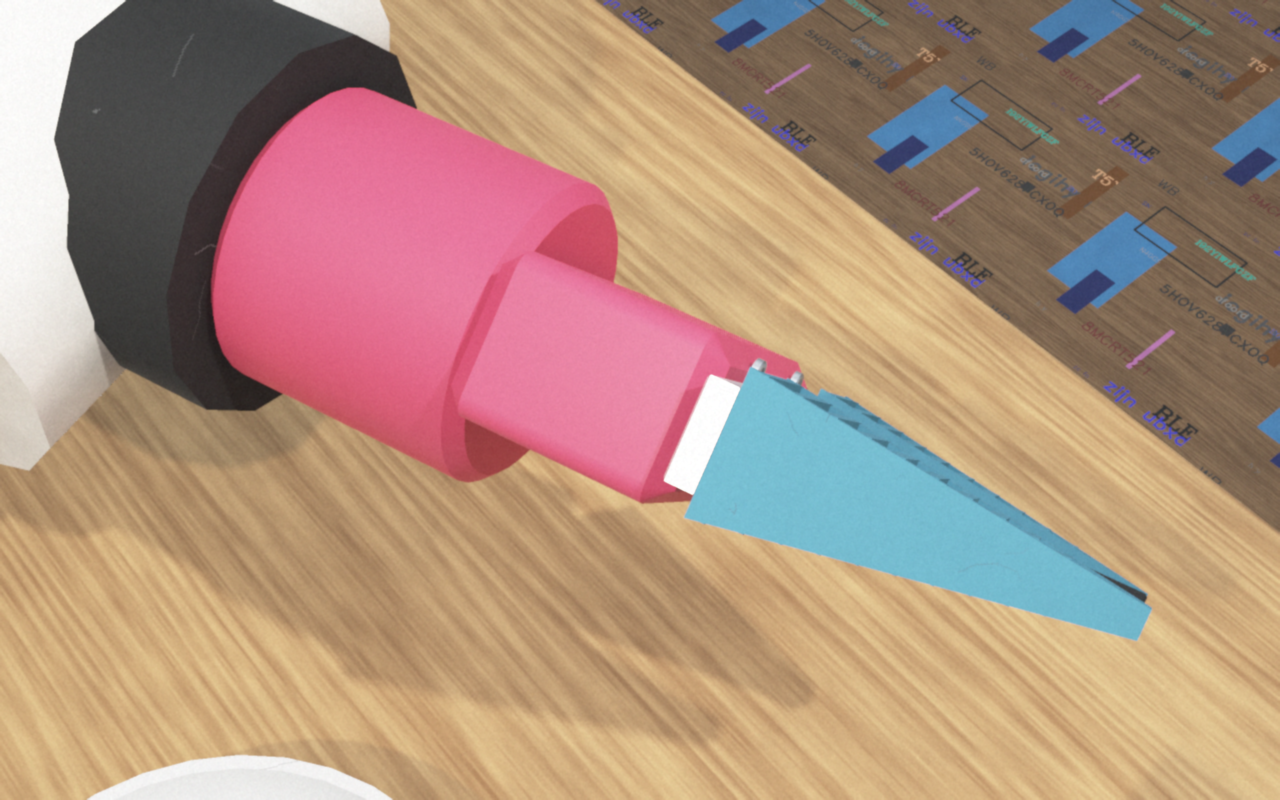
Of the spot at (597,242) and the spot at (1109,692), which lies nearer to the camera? spot at (597,242)
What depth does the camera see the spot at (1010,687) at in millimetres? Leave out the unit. 392
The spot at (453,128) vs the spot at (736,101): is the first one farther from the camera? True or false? false
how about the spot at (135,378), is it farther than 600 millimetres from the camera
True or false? false
